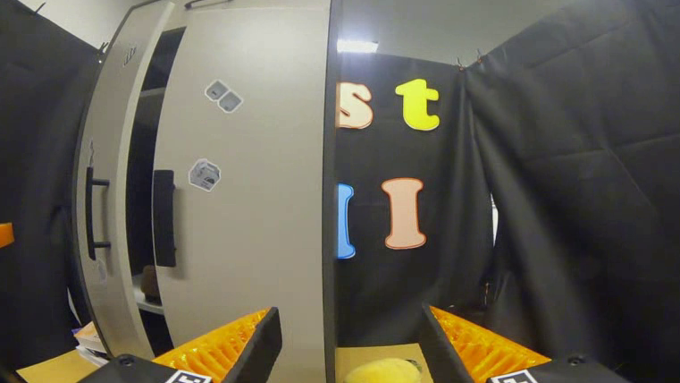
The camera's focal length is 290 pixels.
The z-distance from the camera to point <501, 219> is 97.0 cm.
Point <331, 11> has a depth from the camera of 41.8 cm.
Of point <425, 52> and point <197, 117>, the one sitting further away is point <425, 52>.
Point <462, 133> has a depth from the camera of 118.4 cm.
The distance between the lens and point <288, 344> is 36.4 cm.
